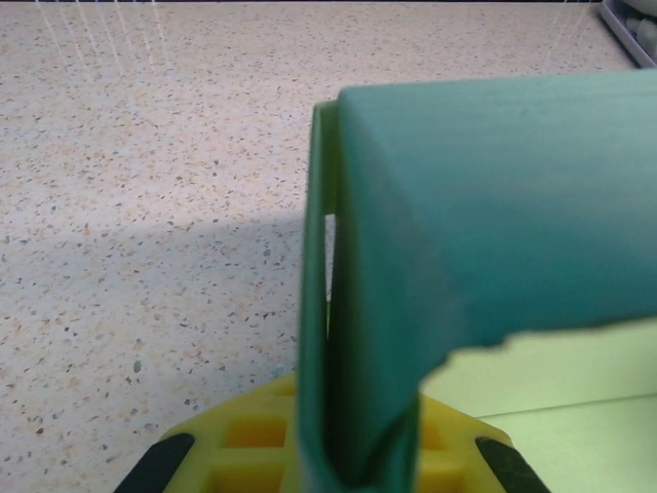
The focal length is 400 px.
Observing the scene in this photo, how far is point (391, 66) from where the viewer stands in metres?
0.37

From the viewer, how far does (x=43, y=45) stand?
1.135 feet

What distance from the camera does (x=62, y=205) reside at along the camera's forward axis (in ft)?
0.77

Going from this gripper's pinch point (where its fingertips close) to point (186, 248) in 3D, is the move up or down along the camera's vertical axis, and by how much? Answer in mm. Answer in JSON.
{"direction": "up", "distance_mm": 33}

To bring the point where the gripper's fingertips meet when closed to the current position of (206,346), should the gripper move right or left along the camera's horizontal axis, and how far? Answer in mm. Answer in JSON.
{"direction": "left", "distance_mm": 58}

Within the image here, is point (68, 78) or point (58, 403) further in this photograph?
point (68, 78)

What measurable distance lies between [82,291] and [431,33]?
402 millimetres

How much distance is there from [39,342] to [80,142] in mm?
150

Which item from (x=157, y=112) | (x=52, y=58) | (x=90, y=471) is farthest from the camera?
(x=52, y=58)

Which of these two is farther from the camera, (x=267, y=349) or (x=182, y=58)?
(x=182, y=58)

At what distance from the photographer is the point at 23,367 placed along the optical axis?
17.5cm

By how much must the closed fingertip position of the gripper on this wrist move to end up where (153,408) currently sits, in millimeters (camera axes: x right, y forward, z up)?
(-76, 76, -35)

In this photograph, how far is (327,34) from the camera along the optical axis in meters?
0.40

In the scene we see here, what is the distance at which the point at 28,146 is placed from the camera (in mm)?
264

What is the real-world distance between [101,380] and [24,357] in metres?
0.04

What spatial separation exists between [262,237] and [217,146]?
9.0 centimetres

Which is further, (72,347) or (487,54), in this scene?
(487,54)

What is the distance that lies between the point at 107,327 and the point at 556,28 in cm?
53.3

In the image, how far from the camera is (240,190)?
25.3 centimetres

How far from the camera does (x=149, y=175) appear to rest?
10.08 inches

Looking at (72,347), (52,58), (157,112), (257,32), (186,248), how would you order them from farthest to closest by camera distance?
1. (257,32)
2. (52,58)
3. (157,112)
4. (186,248)
5. (72,347)

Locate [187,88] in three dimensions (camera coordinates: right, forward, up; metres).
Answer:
(-0.114, 0.320, 0.127)

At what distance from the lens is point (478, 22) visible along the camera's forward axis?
0.45m

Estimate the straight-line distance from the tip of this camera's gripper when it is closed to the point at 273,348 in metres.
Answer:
0.10

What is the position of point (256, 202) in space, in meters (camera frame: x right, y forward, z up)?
(-0.045, 0.248, 0.027)

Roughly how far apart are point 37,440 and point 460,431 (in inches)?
6.83

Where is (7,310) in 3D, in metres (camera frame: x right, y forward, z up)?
(-0.155, 0.191, -0.031)
